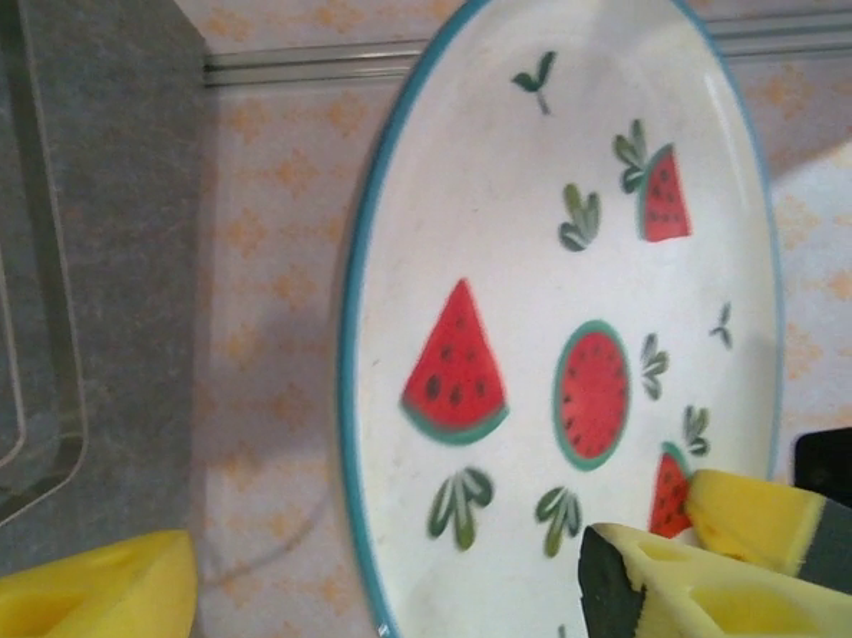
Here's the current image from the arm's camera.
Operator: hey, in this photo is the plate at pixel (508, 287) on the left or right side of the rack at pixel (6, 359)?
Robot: Right.
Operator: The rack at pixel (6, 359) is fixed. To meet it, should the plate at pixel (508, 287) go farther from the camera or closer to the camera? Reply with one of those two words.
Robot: Farther.
